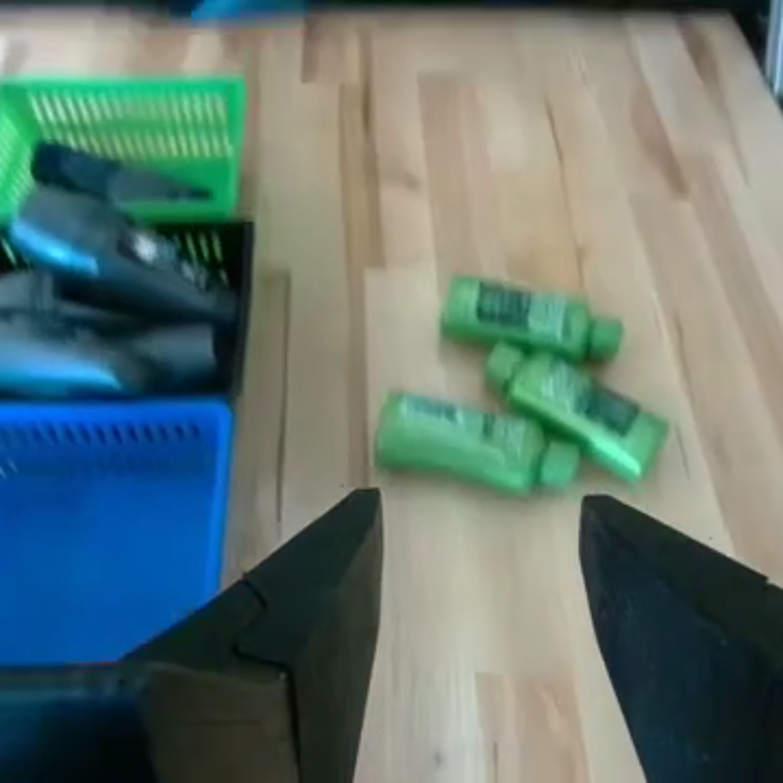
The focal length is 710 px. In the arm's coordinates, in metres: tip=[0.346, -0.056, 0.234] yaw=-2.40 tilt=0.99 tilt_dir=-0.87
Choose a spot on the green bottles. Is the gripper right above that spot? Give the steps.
Green bottles: pixel (527, 405)
Going straight down, the gripper lands at: (410, 768)
Offset right in the image ≈ 0.057 m
Offset up in the image ≈ 0.164 m
Image right, in the arm's axes = (cos(yaw), sin(yaw)) = (cos(-2.40), sin(-2.40)) = (-0.737, -0.675)
Image up, in the arm's axes = (-sin(yaw), cos(yaw)) = (0.675, -0.737)
Move = offset right · image right + offset up · image up = 0.057 · (-0.737, -0.675) + 0.164 · (0.675, -0.737) = (0.069, -0.159) m
Target = tip + move = (0.346, -0.056) + (0.069, -0.159) = (0.415, -0.215) m
Length of the move = √(0.069² + (-0.159)²) = 0.173 m
Lined up (within 0.02 m)? 0.173 ≥ 0.02, so no
